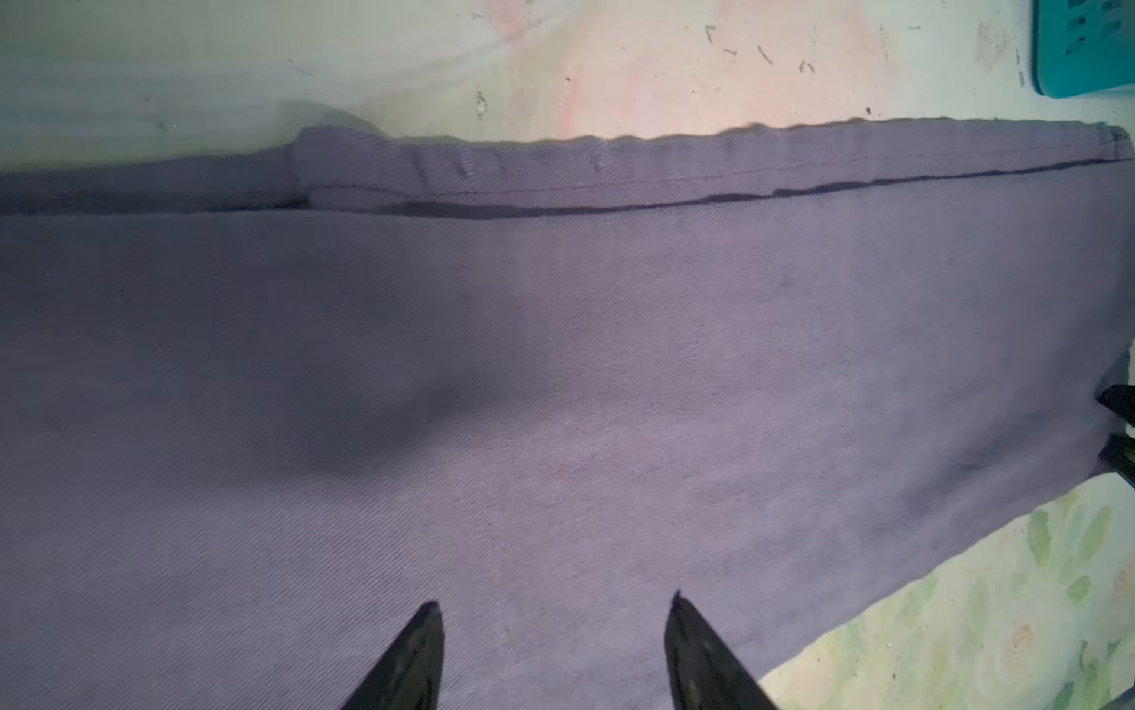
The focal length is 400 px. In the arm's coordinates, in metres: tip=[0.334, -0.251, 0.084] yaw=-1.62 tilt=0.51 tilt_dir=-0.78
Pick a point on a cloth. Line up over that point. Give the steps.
Cloth: at (538, 386)
Spot straight below the gripper: (500, 490)
Error right in the picture ≈ 0.016 m
Error up in the picture ≈ 0.038 m
Picture right, in the arm's axes = (cos(yaw), sin(yaw)) = (cos(-1.62), sin(-1.62)) = (-0.049, -0.999)
Picture up, in the arm's axes = (-sin(yaw), cos(yaw)) = (0.999, -0.049)
Move = error right × picture right + error up × picture up = 0.016 × (-0.049, -0.999) + 0.038 × (0.999, -0.049) = (0.037, -0.018) m
Goal = tip + move = (0.334, -0.251) + (0.037, -0.018) = (0.371, -0.269) m
Length of the move = √(0.037² + (-0.018)²) = 0.041 m
Lined up to begin with (within 0.02 m)? 0.041 ≥ 0.02, so no
